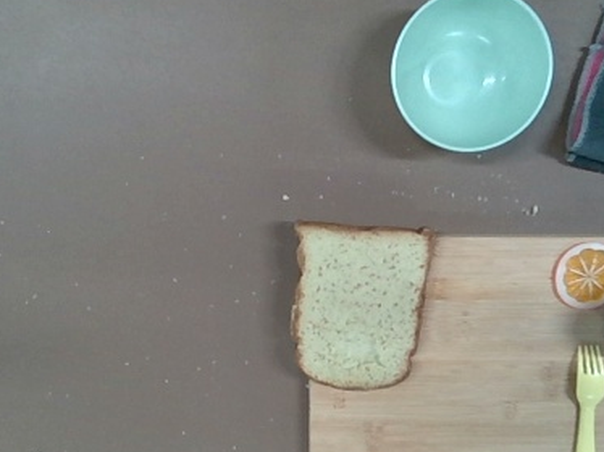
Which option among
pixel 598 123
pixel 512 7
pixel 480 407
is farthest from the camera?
pixel 480 407

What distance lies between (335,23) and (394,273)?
212 millimetres

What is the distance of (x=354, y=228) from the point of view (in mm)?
521

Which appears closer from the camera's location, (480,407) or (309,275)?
(309,275)

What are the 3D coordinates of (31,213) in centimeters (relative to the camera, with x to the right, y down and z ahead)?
(-23.9, -1.1, 54.4)

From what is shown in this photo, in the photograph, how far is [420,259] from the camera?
1.702ft

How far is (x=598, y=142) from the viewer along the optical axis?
518mm

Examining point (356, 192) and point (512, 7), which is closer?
point (512, 7)

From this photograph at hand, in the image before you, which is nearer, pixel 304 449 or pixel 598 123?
pixel 598 123

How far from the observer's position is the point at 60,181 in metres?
0.540

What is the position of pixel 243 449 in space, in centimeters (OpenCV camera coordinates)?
(-5.6, 21.1, 57.4)

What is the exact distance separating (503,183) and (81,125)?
14.33 inches

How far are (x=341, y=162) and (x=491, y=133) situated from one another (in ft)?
0.404

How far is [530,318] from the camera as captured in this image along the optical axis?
0.544m

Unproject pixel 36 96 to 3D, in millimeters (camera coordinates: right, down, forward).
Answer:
(-227, -111, 531)

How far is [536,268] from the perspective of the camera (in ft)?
1.766

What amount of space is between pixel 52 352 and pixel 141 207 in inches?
6.34

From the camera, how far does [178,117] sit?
0.534 meters

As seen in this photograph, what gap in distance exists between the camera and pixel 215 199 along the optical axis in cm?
54.4

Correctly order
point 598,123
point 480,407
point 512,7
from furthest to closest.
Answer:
point 480,407, point 598,123, point 512,7

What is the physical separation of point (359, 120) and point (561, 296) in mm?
228

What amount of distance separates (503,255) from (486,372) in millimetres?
105

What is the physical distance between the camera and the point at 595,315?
1.782 feet
